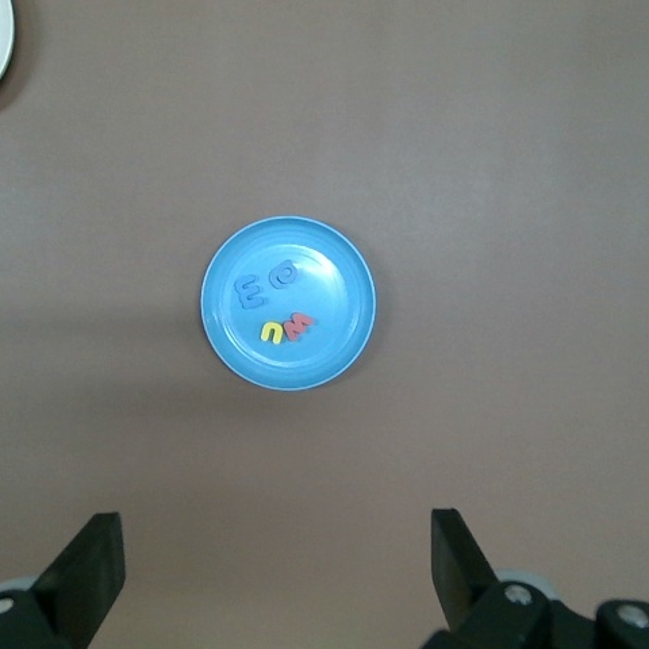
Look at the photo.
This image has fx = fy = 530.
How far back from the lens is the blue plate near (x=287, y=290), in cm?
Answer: 60.5 centimetres
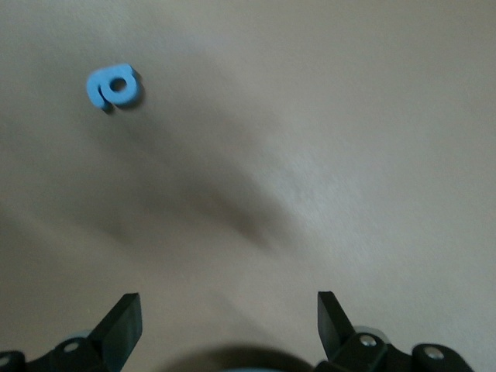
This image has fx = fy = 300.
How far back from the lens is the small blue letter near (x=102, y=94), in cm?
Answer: 20.1 centimetres
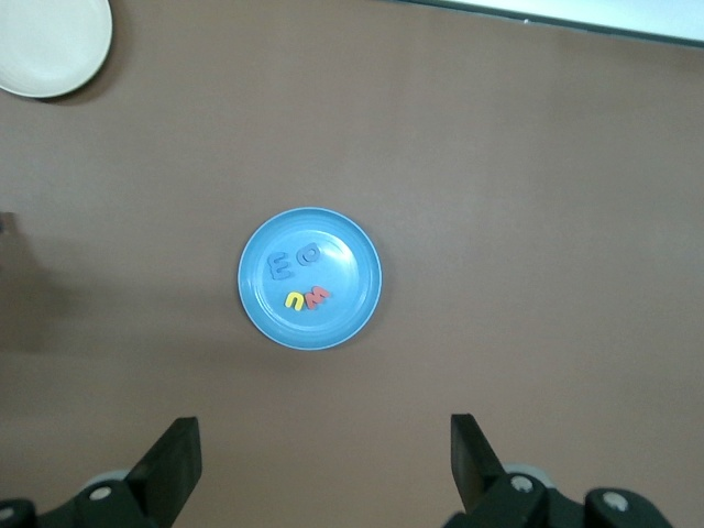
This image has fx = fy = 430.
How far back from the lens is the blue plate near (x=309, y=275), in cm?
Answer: 60.4 centimetres
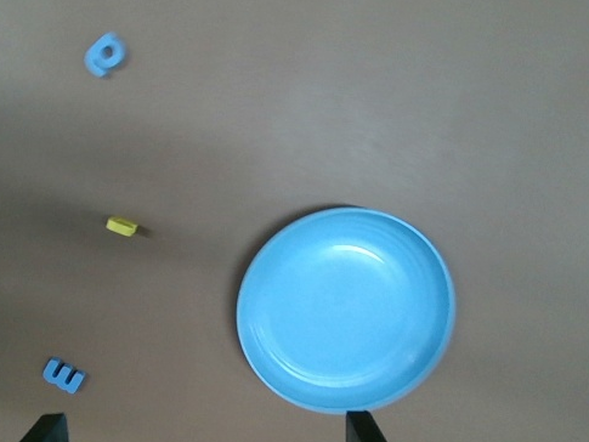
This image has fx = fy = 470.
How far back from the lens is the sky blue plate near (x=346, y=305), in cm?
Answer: 44.4 centimetres
